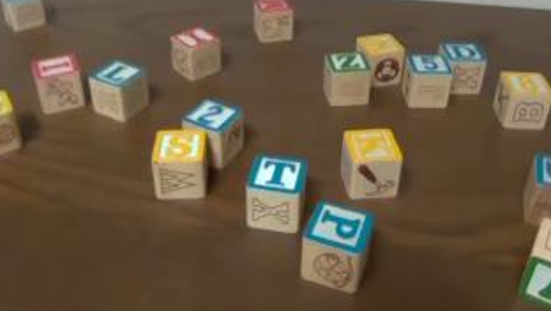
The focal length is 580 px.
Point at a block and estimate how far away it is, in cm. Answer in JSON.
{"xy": [338, 232], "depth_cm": 28.1}
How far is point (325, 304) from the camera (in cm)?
28.5
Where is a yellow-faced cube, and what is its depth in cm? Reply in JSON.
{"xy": [521, 103], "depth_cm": 40.4}
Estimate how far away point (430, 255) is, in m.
0.31
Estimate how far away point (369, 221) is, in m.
0.29
